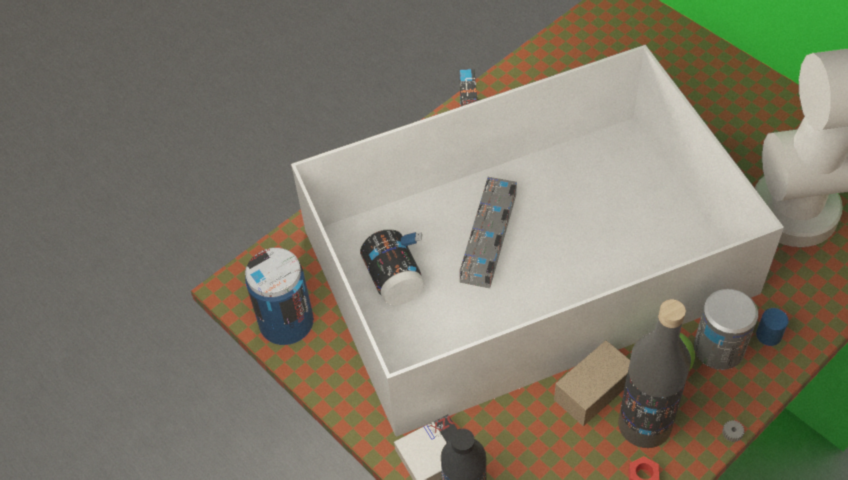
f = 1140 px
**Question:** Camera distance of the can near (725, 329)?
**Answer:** 1.6 m

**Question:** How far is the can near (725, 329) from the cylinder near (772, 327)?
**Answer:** 0.1 m

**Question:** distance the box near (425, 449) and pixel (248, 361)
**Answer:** 1.3 m

